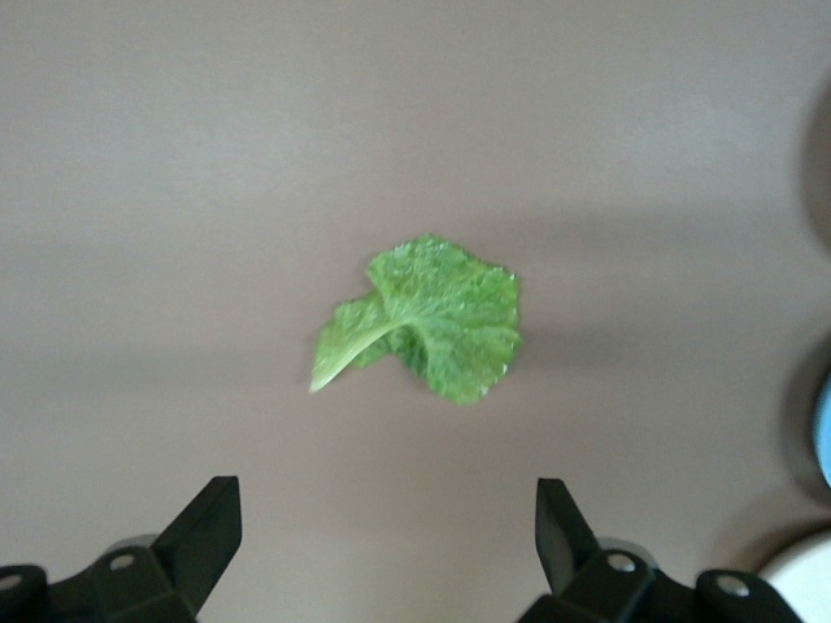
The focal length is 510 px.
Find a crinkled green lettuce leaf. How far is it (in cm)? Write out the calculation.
Pixel: (439, 310)
Edge pixels: (335, 310), (517, 325)
Apparent size = √((517 - 335)² + (325 - 310)²) = 183 px
Actual size ≈ 14.4 cm
Distance from the camera = focal length · actual size / apparent size = 510 · 14.4 / 183 = 40.1 cm
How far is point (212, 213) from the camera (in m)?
0.38
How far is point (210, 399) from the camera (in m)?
0.42
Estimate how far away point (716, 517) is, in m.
0.45
